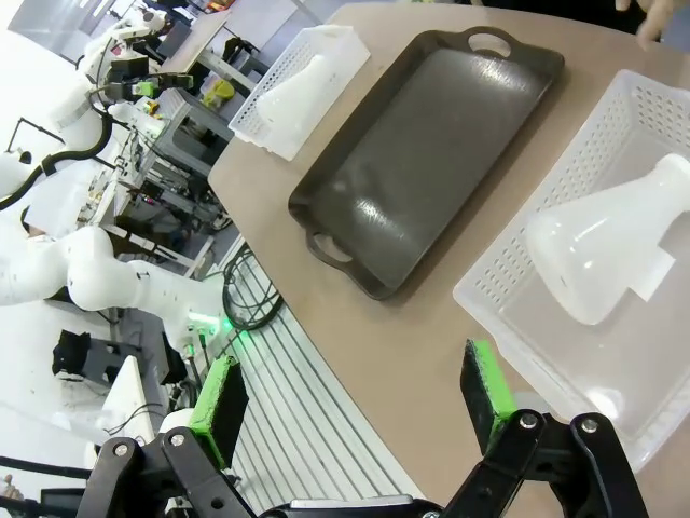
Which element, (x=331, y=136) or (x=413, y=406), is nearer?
(x=413, y=406)

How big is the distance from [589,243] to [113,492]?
0.318m

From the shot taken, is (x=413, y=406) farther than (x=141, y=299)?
No

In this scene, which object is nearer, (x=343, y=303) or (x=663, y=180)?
(x=663, y=180)

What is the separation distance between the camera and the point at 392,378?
0.425 m

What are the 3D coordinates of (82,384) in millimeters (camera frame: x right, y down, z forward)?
(-1996, 892, 2403)

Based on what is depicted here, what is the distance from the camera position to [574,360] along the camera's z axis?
0.306m

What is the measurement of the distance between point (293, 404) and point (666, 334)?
594mm

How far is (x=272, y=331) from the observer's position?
0.783m

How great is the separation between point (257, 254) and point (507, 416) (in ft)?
2.030

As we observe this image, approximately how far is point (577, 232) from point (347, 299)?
306 mm

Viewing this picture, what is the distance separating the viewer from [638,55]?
1.098ft

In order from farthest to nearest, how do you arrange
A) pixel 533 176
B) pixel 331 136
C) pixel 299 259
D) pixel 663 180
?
pixel 331 136 > pixel 299 259 > pixel 533 176 > pixel 663 180

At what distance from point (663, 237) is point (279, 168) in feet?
2.110

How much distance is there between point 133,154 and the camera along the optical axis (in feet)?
7.455

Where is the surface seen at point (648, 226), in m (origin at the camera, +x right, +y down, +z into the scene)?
(0.248, -0.033, 0.251)

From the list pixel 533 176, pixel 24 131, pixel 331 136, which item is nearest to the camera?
pixel 533 176

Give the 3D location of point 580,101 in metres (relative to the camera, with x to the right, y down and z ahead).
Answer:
(0.280, -0.196, 0.378)

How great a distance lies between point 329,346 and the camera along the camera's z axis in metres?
0.499

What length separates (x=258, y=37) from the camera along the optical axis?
12.977 feet

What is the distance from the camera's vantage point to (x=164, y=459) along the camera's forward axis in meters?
0.089

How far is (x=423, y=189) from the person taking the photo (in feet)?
1.601

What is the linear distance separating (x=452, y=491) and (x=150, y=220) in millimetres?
2872
